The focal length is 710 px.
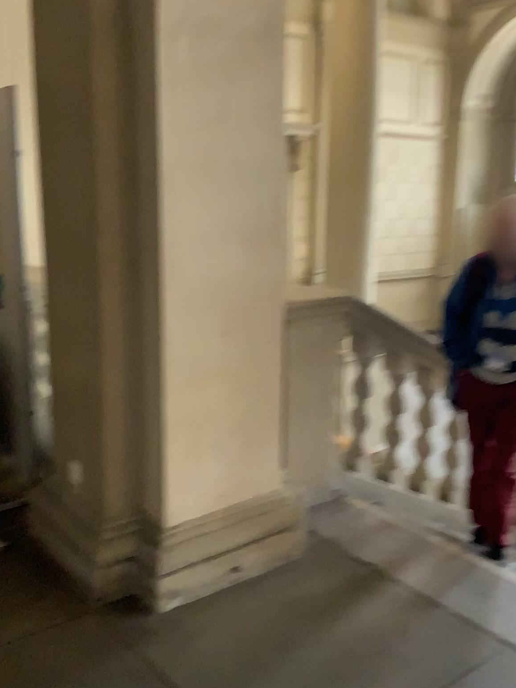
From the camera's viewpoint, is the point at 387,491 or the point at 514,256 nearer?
the point at 514,256

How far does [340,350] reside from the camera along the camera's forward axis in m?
3.45

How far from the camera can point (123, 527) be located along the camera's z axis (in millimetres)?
2677

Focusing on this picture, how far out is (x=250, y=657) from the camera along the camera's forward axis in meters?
2.31

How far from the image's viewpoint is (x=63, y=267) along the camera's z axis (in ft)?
8.90

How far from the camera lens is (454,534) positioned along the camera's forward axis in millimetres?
3172

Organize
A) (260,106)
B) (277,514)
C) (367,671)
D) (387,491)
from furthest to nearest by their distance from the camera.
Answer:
1. (387,491)
2. (277,514)
3. (260,106)
4. (367,671)

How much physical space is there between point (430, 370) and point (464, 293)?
909 mm

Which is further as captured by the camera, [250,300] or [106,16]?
[250,300]

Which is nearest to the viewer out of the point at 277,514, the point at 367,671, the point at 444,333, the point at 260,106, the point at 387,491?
the point at 367,671

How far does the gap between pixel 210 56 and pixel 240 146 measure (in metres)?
0.32

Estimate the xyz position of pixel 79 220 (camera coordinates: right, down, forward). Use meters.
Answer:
(-0.64, -0.44, 2.54)

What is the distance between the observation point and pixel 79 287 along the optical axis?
2.61 metres

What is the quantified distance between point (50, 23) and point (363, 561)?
241cm

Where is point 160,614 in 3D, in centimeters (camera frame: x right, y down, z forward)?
(-35, 96, 255)

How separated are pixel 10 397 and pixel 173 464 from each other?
1.53 m

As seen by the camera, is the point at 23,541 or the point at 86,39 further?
the point at 23,541

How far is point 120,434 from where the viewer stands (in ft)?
8.69

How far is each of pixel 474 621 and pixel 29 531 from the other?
6.05 ft

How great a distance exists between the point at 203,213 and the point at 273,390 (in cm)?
78

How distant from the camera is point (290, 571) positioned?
2834 millimetres

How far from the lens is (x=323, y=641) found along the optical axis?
2.39m

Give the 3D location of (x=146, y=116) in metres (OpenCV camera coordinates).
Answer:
(-0.38, -0.78, 2.42)
